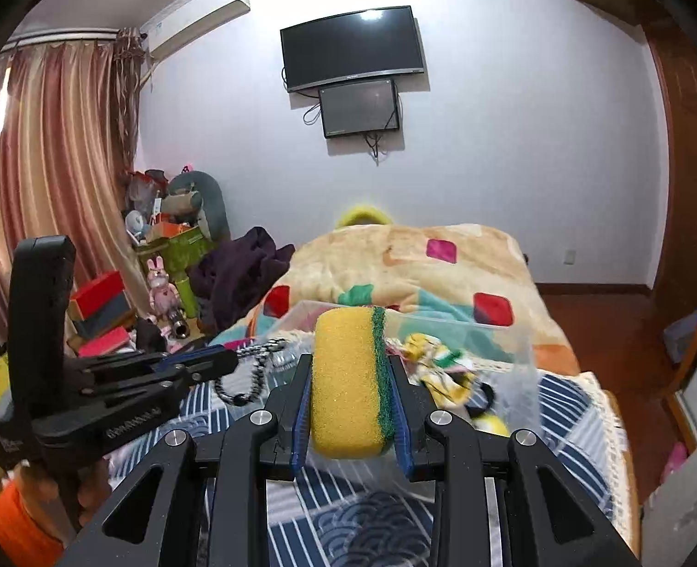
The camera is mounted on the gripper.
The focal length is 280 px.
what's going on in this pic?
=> A black gripper is holding a yellow and green sponge in front of a bed in a bedroom, with a clear plastic bin of odds and ends on the bed.
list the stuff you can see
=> A sponge, a black gripper, a clear bin, a bed with a colorful blanket, a wall-mounted TV, striped curtains, a pink bunny toy and some dark clothing.
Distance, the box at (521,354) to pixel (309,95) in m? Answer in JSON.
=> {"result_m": 1.58}
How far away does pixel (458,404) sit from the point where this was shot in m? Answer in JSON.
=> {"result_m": 0.14}
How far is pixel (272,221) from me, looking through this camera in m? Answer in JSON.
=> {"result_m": 1.68}
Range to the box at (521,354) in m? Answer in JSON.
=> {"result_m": 0.23}
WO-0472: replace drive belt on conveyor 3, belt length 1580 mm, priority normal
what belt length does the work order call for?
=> The work order calls for a 1580 mm belt.
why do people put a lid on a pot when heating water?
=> The lid traps heat and steam, so the water boils faster and uses less energy.
